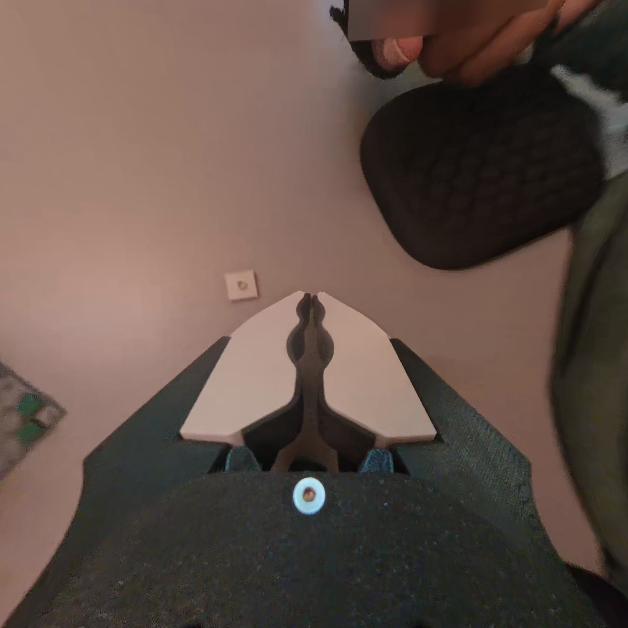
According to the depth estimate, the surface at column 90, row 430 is 0.131 metres from the camera.
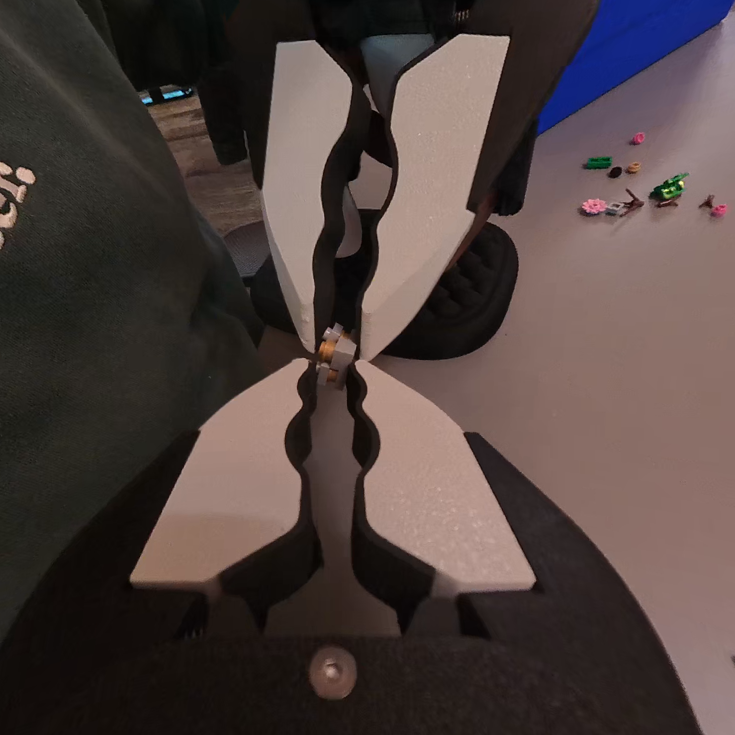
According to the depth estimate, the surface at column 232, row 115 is 1.127 metres from the camera.
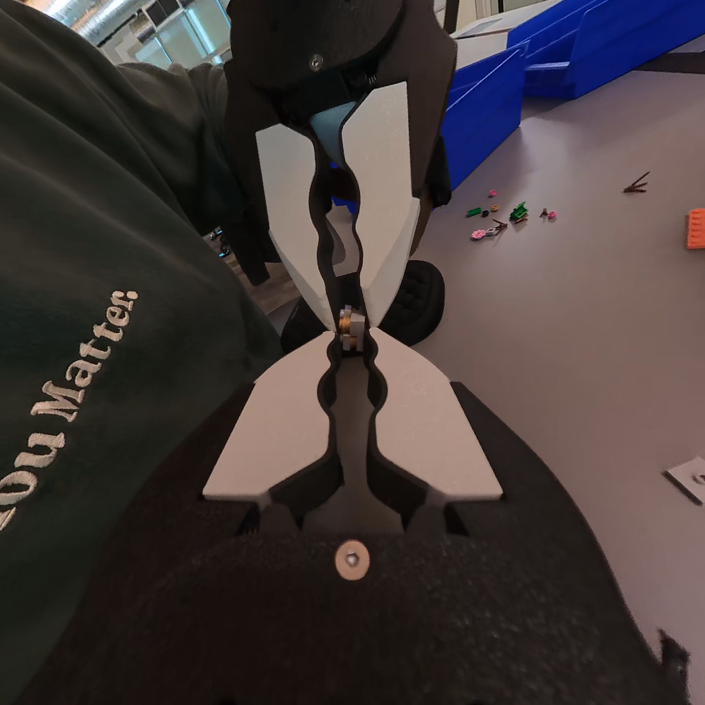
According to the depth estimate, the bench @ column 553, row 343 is 0.215 metres from the camera.
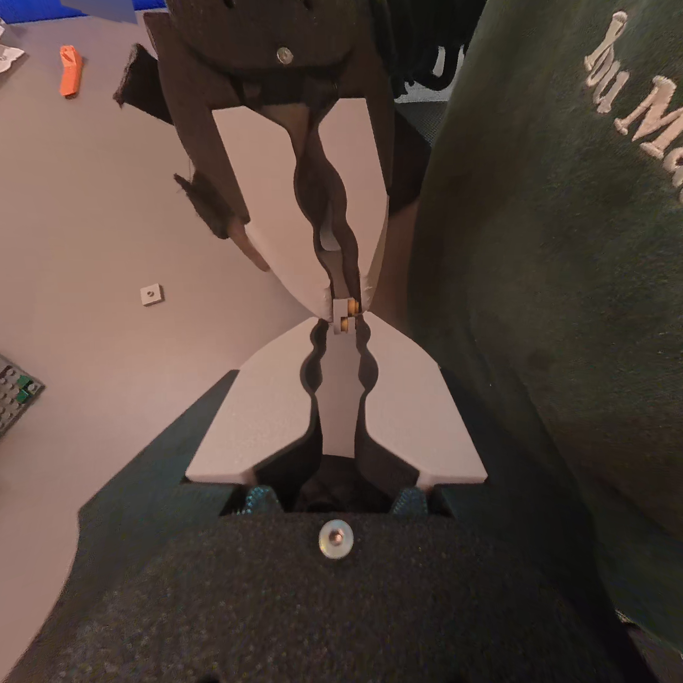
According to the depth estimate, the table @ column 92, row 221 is 0.273 metres from the camera.
